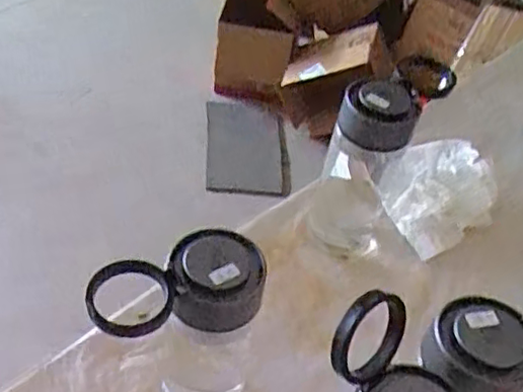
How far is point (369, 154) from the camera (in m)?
0.594
